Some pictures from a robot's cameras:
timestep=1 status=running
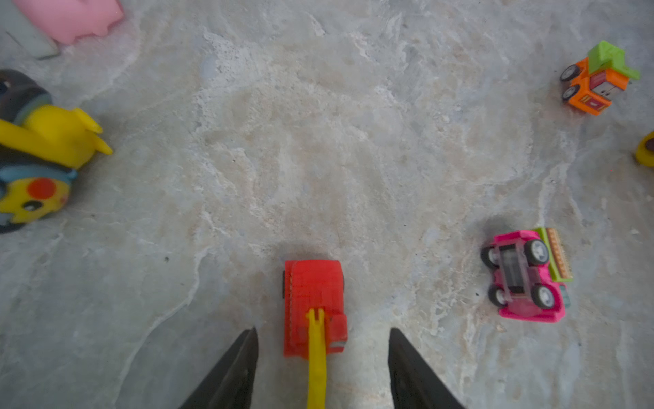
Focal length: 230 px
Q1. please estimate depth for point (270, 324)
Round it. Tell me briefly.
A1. Maybe 0.12 metres.

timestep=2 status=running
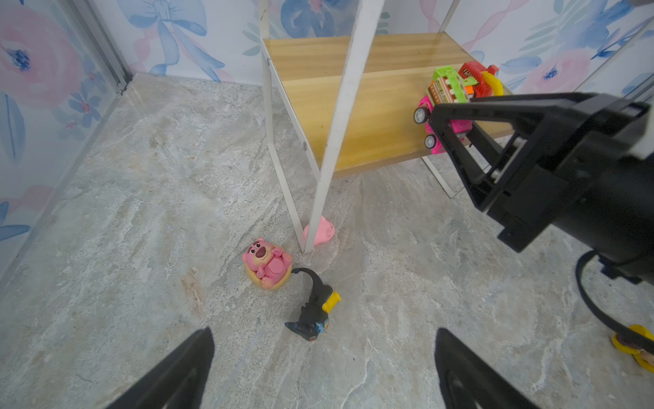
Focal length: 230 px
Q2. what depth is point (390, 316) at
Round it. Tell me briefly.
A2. Depth: 0.30 metres.

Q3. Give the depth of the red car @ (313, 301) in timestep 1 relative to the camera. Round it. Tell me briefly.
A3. Somewhere near 0.10 metres.

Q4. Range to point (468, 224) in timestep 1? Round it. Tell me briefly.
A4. 0.16 metres.

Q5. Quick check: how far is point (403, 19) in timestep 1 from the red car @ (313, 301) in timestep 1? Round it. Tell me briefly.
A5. Estimated: 0.23 metres.

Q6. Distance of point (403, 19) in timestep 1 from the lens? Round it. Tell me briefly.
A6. The depth is 0.20 metres.

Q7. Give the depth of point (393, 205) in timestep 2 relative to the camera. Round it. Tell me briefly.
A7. Point (393, 205) in timestep 2 sits about 0.39 metres away.

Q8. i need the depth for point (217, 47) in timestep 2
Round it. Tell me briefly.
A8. Roughly 0.46 metres.

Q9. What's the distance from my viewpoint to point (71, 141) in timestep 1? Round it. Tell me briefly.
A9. 0.10 metres, roughly.

